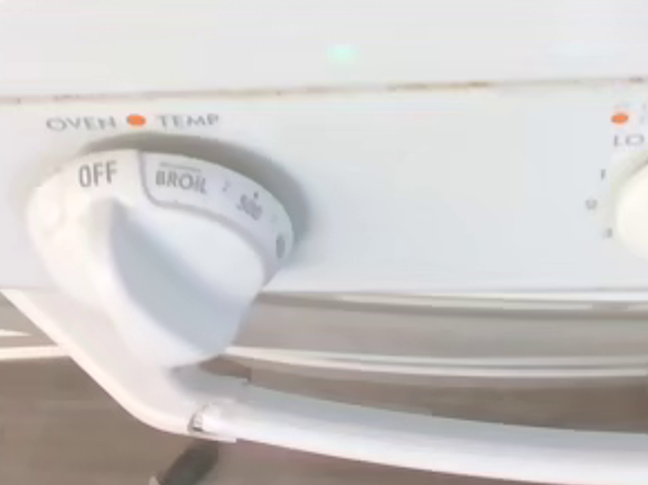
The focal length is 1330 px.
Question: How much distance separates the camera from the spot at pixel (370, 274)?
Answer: 14.2 inches from the camera.

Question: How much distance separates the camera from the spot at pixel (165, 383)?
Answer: 15.9 inches from the camera.

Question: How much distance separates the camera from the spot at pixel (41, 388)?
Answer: 47.7 inches from the camera.

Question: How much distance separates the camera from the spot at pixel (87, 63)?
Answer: 11.0 inches from the camera.

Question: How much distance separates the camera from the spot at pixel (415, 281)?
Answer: 14.3 inches from the camera.

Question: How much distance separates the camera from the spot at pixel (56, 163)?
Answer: 12.3 inches from the camera.

